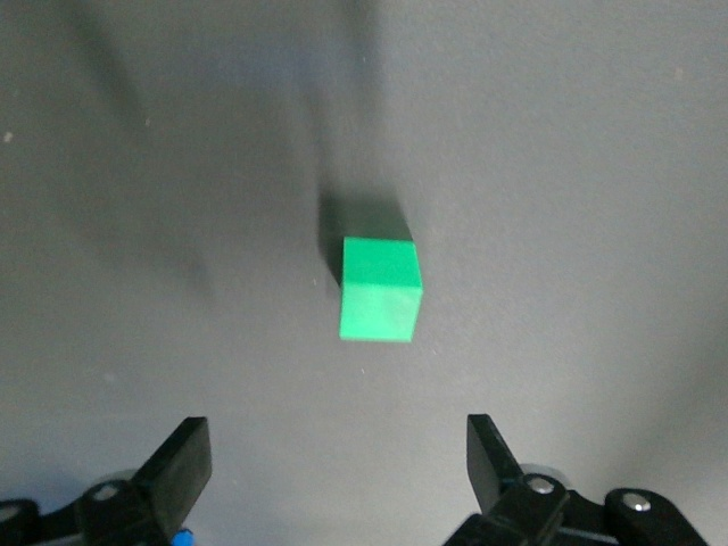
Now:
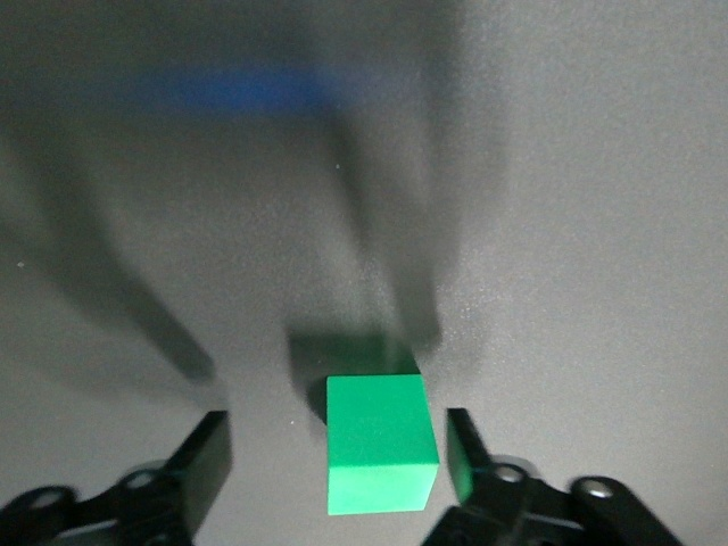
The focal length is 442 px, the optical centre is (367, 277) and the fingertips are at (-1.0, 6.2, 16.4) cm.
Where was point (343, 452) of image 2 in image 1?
[353, 276]
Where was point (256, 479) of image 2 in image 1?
[278, 325]
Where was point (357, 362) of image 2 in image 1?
[367, 226]
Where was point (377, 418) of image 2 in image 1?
[380, 261]
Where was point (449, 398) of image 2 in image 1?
[433, 266]
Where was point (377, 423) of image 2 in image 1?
[380, 263]
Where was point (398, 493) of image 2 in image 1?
[393, 317]
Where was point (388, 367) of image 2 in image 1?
[390, 234]
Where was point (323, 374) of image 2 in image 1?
[341, 234]
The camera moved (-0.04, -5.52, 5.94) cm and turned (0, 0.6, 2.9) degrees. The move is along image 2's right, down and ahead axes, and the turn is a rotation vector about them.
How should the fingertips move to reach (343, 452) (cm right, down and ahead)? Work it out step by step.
Same point in image 1: (353, 276)
Lens distortion: small
Without the rotation = (353, 276) rotated by (0, -0.6, -2.9) degrees = (348, 277)
Parallax in y = 277 − 452 = -175 px
Pixels from centre = 277 − 277 = 0 px
Depth = (focal length × move down − pixels from centre × move ahead) / parallax = (442 × (-5.52) − 0 × 5.94) / (-175) = (-2439.84 − 0) / (-175) = -2439.84 / (-175) = 13.9 cm
Right of the camera = (x − centre x) × depth / focal length = (343 − 367) × 13.9 / 442 = -0.8 cm
Down from the camera = (y − centre y) × depth / focal length = (452 − 277) × 13.9 / 442 = 5.5 cm
From the fingertips = (right, down, depth) − fingertips = (-0.8, 5.5, 13.9) − (-1.0, 6.2, 16.4) = (0.2, -0.7, -2.5) cm
Between the fingers? yes
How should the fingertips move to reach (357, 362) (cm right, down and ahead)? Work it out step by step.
Same point in image 1: (367, 226)
Lens distortion: small
Without the rotation = (367, 226) rotated by (0, -0.6, -2.9) degrees = (360, 226)
Parallax in y = 226 − 362 = -136 px
Pixels from centre = 226 − 277 = -51 px
Depth = (focal length × move down − pixels from centre × move ahead) / parallax = (442 × (-5.52) − (-51) × 5.94) / (-136) = (-2439.84 − (-302.94)) / (-136) = -2136.9 / (-136) = 15.7 cm
Right of the camera = (x − centre x) × depth / focal length = (357 − 367) × 15.7 / 442 = -0.4 cm
Down from the camera = (y − centre y) × depth / focal length = (362 − 277) × 15.7 / 442 = 3.0 cm
From the fingertips = (right, down, depth) − fingertips = (-0.4, 3.0, 15.7) − (-1.0, 6.2, 16.4) = (0.6, -3.2, -0.7) cm
Between the fingers? no
